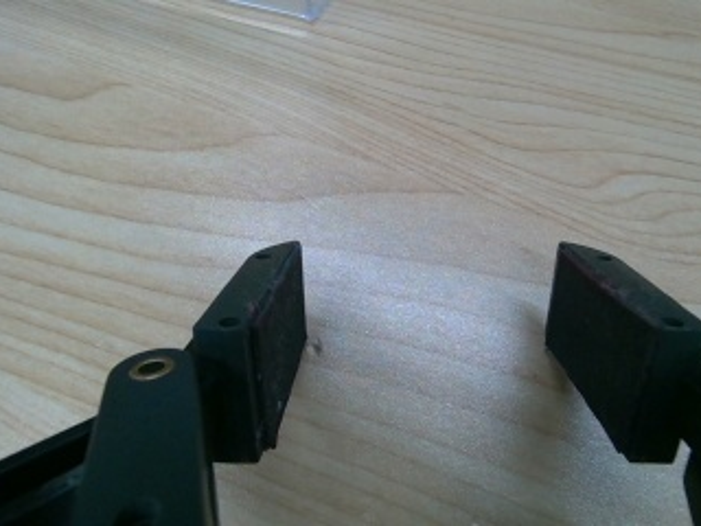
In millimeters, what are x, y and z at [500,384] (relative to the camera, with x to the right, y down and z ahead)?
(32, 26, 99)

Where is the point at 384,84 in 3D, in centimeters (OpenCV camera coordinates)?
(1.1, -5.6, 14.6)

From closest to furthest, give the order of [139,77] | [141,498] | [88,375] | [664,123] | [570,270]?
1. [141,498]
2. [570,270]
3. [88,375]
4. [664,123]
5. [139,77]

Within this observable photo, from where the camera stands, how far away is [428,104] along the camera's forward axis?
0.14 m

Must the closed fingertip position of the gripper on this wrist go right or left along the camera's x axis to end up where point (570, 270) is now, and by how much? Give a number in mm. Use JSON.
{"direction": "right", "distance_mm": 22}

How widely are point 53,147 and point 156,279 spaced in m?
0.06

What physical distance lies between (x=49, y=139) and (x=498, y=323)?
13.5cm

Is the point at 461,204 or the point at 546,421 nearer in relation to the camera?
the point at 546,421

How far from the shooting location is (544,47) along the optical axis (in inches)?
5.97

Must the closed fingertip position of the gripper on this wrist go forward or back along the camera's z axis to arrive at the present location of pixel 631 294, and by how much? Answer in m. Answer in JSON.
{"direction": "back", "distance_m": 0.041}

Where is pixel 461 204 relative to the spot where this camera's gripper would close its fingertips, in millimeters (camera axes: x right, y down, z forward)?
(12, -19, 13)

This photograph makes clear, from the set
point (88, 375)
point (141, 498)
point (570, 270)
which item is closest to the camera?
point (141, 498)

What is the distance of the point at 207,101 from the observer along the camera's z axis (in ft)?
0.48

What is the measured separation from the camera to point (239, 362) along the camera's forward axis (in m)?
0.07

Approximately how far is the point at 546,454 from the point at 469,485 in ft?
0.06

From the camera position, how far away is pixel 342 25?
16.2 cm

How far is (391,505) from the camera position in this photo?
0.293 feet

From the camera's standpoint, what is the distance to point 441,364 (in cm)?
10.2

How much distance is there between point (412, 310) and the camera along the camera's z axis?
0.11 m

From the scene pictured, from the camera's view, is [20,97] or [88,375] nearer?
[88,375]

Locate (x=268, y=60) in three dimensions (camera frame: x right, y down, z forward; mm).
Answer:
(-26, -66, 155)

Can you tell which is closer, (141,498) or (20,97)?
(141,498)

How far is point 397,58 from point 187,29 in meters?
0.07

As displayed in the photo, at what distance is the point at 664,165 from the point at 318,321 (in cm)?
10.4

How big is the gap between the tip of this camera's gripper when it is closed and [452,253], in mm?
12

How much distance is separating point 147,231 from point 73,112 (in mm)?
54

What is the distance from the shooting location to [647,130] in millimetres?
131
